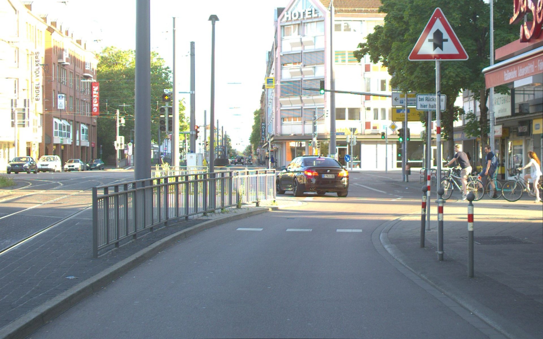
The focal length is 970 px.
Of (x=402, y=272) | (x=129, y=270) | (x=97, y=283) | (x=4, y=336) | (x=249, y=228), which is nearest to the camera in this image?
(x=4, y=336)

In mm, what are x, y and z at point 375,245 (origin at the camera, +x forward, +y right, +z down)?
(16598, 1807, 1360)

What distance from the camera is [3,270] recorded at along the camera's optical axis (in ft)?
39.6

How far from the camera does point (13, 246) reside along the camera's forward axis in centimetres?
1509

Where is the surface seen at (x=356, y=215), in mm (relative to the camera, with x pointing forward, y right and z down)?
(23985, 2150, 1214)

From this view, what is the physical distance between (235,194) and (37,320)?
15.0 meters

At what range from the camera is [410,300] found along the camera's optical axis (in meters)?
10.3

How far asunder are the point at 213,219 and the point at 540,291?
436 inches

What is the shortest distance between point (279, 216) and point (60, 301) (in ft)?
46.3

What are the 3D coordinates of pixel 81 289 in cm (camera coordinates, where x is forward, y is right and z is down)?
(1010, -197, 128)

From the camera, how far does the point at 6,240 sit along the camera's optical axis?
1608cm

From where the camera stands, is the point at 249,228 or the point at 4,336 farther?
the point at 249,228

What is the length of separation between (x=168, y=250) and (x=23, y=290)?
5.08 meters

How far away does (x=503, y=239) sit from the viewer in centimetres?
1717

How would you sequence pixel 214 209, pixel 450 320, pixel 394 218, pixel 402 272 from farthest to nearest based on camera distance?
pixel 394 218, pixel 214 209, pixel 402 272, pixel 450 320

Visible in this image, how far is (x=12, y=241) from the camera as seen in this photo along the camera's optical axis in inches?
629

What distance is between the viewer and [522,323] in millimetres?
8686

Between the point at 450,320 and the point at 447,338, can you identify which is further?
the point at 450,320

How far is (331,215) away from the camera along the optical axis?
940 inches

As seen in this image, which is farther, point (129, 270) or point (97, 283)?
point (129, 270)

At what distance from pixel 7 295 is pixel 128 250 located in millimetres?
4413

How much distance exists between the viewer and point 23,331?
25.7 feet

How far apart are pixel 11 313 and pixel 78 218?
41.7 ft
